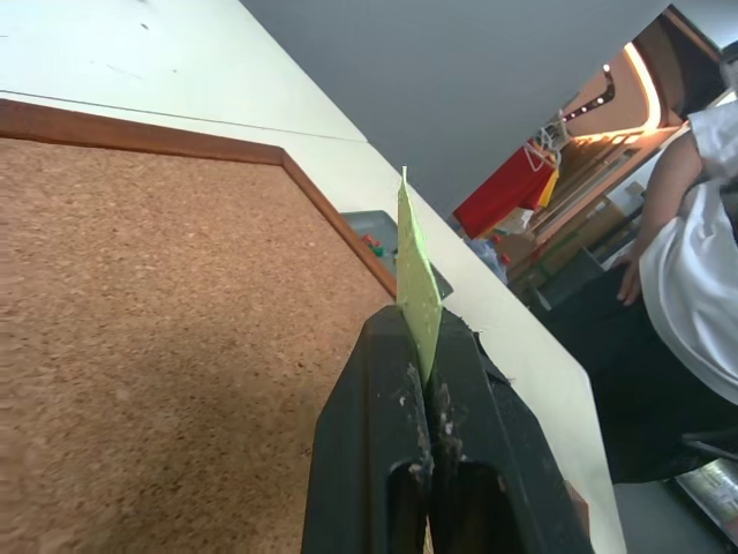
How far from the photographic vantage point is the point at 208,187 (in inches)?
8.42

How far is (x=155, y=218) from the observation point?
0.172 m

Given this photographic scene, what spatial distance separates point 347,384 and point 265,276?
0.137 meters

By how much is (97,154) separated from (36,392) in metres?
0.106

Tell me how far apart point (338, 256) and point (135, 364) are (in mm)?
149

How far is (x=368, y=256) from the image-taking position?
0.941 feet

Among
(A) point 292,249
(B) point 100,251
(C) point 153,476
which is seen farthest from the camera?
(A) point 292,249

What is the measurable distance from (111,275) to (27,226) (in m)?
0.026

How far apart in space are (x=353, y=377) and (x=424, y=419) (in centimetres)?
1.3

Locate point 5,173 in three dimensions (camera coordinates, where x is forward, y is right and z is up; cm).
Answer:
(13.7, -11.2, 3.2)

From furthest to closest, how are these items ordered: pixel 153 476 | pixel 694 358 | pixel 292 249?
pixel 694 358 > pixel 292 249 > pixel 153 476

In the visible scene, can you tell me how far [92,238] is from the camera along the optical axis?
0.145 meters

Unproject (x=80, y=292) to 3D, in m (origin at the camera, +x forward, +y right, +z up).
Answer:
(0.128, -0.083, -0.004)

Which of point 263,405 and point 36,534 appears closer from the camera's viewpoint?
point 36,534

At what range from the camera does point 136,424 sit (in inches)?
4.51

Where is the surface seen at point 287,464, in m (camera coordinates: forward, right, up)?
(0.139, -0.025, -0.057)

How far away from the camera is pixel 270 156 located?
11.34 inches

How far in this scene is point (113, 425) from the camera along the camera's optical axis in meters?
0.111

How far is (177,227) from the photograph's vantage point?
0.583ft

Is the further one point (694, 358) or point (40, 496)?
point (694, 358)

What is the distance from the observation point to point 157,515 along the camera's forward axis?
0.104 metres

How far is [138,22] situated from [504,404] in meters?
0.393

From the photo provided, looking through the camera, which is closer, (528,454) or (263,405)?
(528,454)
